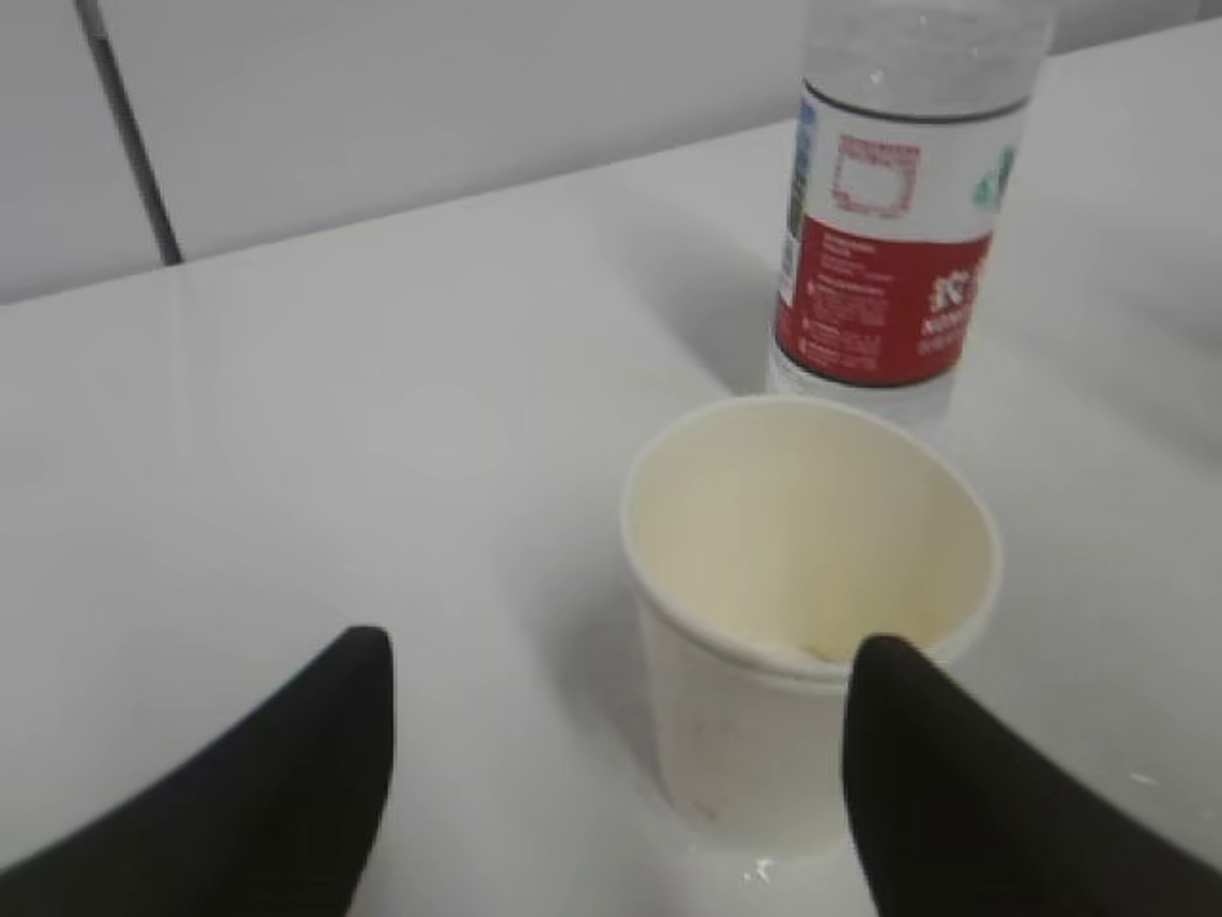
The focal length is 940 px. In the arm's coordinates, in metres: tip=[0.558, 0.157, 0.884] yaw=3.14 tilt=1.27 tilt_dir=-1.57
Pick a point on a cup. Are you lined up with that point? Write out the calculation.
Cup: at (812, 574)
Going straight down, the gripper lands: below the picture
Offset right in the picture ≈ 0.046 m
Offset up in the picture ≈ 0.083 m
Picture right, in the arm's axes = (cos(yaw), sin(yaw)) = (cos(3.14), sin(3.14)) = (-1.000, 0.002)
Picture up, in the arm's axes = (-sin(yaw), cos(yaw)) = (-0.002, -1.000)
Move = offset right × picture right + offset up × picture up = 0.046 × (-1.000, 0.002) + 0.083 × (-0.002, -1.000) = (-0.046, -0.083) m
Target = tip + move = (0.558, 0.157) + (-0.046, -0.083) = (0.512, 0.074) m
Length of the move = √((-0.046)² + (-0.083)²) = 0.095 m
Lined up (within 0.02 m)? 0.095 ≥ 0.02, so no
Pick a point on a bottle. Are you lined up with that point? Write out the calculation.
Bottle: at (890, 270)
Going straight down, the gripper lands: below the picture
Offset right in the picture ≈ 0.077 m
Offset up in the picture ≈ 0.166 m
Picture right, in the arm's axes = (cos(yaw), sin(yaw)) = (cos(3.14), sin(3.14)) = (-1.000, 0.002)
Picture up, in the arm's axes = (-sin(yaw), cos(yaw)) = (-0.002, -1.000)
Move = offset right × picture right + offset up × picture up = 0.077 × (-1.000, 0.002) + 0.166 × (-0.002, -1.000) = (-0.077, -0.166) m
Target = tip + move = (0.558, 0.157) + (-0.077, -0.166) = (0.481, -0.009) m
Length of the move = √((-0.077)² + (-0.166)²) = 0.183 m
Lined up (within 0.02 m)? 0.183 ≥ 0.02, so no
